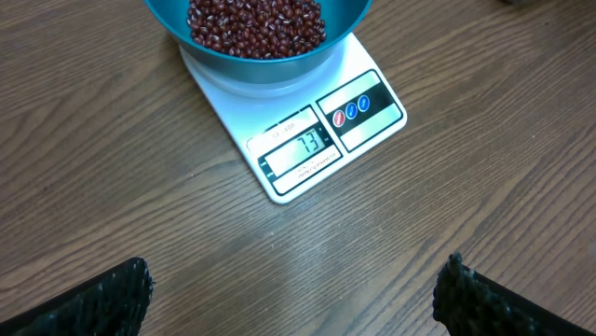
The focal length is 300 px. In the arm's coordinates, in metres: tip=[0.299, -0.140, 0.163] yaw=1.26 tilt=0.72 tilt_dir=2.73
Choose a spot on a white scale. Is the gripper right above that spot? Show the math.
White scale: at (304, 122)
Where the gripper would land: (279, 258)
Gap right in the picture ~ 0.018 m
Gap up in the picture ~ 0.116 m
Picture right, in the arm's axes = (cos(yaw), sin(yaw)) = (cos(1.26), sin(1.26)) = (0.306, 0.952)
Picture up, in the arm's axes = (-sin(yaw), cos(yaw)) = (-0.952, 0.306)
Move = gap right * picture right + gap up * picture up = 0.018 * (0.306, 0.952) + 0.116 * (-0.952, 0.306) = (-0.105, 0.053) m
Target = tip + move = (0.299, -0.140) + (-0.105, 0.053) = (0.194, -0.087) m
Distance to move = sqrt((-0.105)**2 + 0.053**2) = 0.118 m
Lined up (within 0.02 m)? 0.118 >= 0.02, so no
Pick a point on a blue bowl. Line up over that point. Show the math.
Blue bowl: at (342, 13)
Where the gripper would land: (279, 258)
Gap right in the picture ~ 0.044 m
Gap up in the picture ~ 0.199 m
Picture right, in the arm's axes = (cos(yaw), sin(yaw)) = (cos(1.26), sin(1.26)) = (0.306, 0.952)
Picture up, in the arm's axes = (-sin(yaw), cos(yaw)) = (-0.952, 0.306)
Move = gap right * picture right + gap up * picture up = 0.044 * (0.306, 0.952) + 0.199 * (-0.952, 0.306) = (-0.176, 0.103) m
Target = tip + move = (0.299, -0.140) + (-0.176, 0.103) = (0.123, -0.037) m
Distance to move = sqrt((-0.176)**2 + 0.103**2) = 0.204 m
Lined up already (within 0.02 m)? 0.204 >= 0.02, so no
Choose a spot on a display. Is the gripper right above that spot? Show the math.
Display: at (307, 145)
Where the gripper would land: (279, 258)
Gap right in the picture ~ 0.022 m
Gap up in the picture ~ 0.096 m
Picture right, in the arm's axes = (cos(yaw), sin(yaw)) = (cos(1.26), sin(1.26)) = (0.306, 0.952)
Picture up, in the arm's axes = (-sin(yaw), cos(yaw)) = (-0.952, 0.306)
Move = gap right * picture right + gap up * picture up = 0.022 * (0.306, 0.952) + 0.096 * (-0.952, 0.306) = (-0.085, 0.050) m
Target = tip + move = (0.299, -0.140) + (-0.085, 0.050) = (0.214, -0.090) m
Distance to move = sqrt((-0.085)**2 + 0.050**2) = 0.099 m
Lined up (within 0.02 m)? 0.099 >= 0.02, so no
